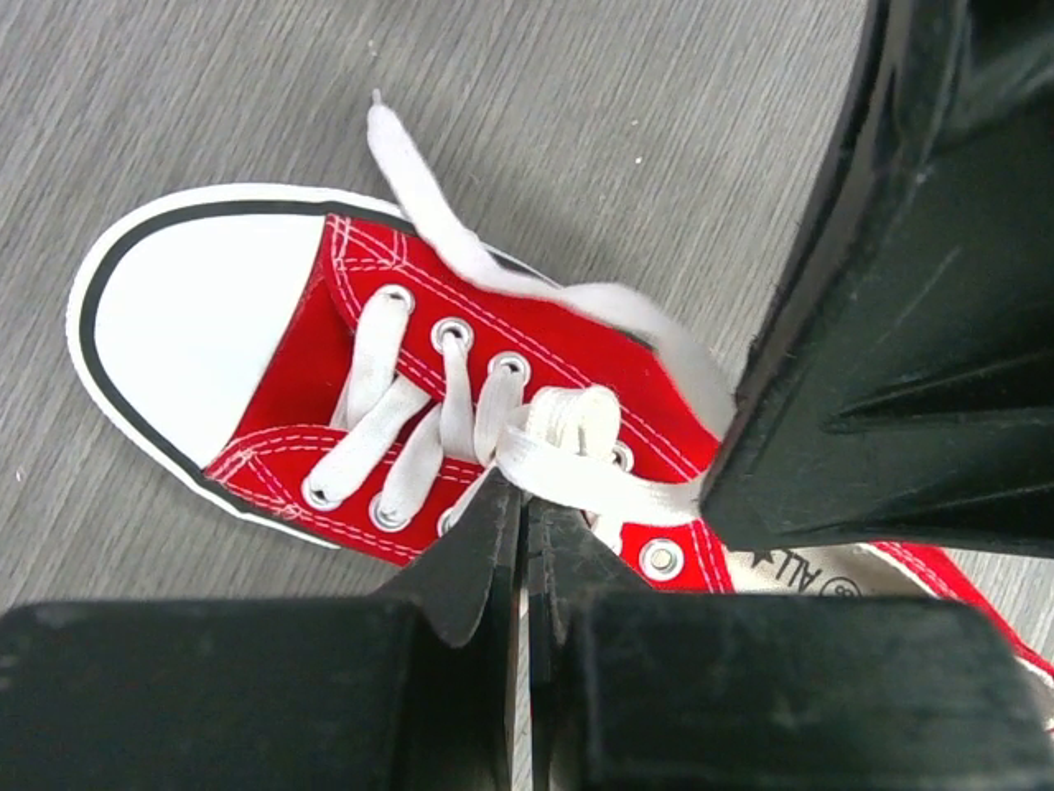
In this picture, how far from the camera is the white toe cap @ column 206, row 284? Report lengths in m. Around 0.161 m.
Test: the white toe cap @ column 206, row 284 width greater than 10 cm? No
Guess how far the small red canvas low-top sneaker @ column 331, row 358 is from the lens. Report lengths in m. About 0.169 m.
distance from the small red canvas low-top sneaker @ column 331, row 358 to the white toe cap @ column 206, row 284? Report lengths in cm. Just about 3.2 cm.
